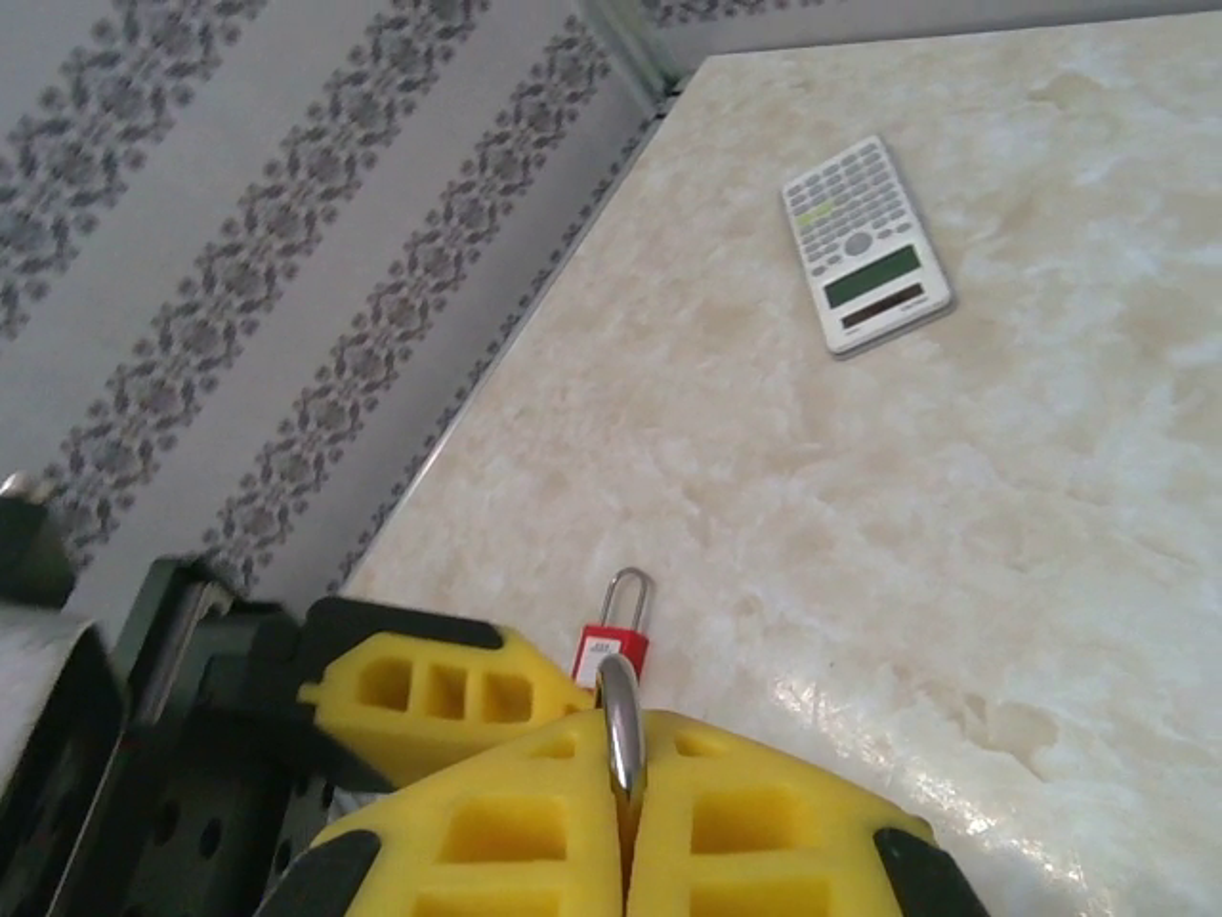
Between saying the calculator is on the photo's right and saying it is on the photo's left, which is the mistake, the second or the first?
the second

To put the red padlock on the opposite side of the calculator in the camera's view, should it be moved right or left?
right

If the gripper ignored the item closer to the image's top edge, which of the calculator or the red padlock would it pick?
the red padlock

